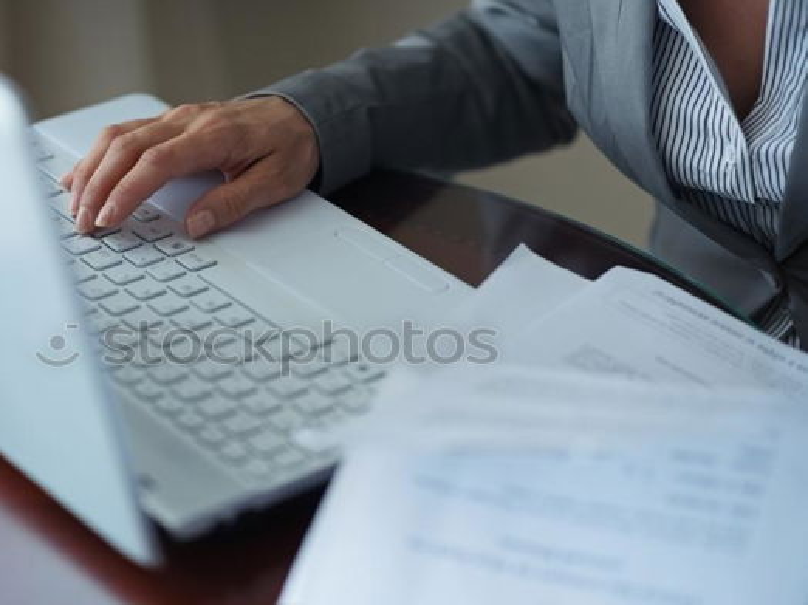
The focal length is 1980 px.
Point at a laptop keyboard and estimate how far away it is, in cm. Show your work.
Position in the image: (206, 347)
Endpoints: (39, 164), (333, 458)
Size in the image = √((333 − 39)² + (458 − 164)²) = 416 px
Real size ≈ 27.0 cm
Depth = focal length × real size / size in the image = 1980 × 27.0 / 416 = 128.5 cm
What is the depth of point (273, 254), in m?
1.406
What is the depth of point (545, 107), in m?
1.772
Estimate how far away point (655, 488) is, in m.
1.119
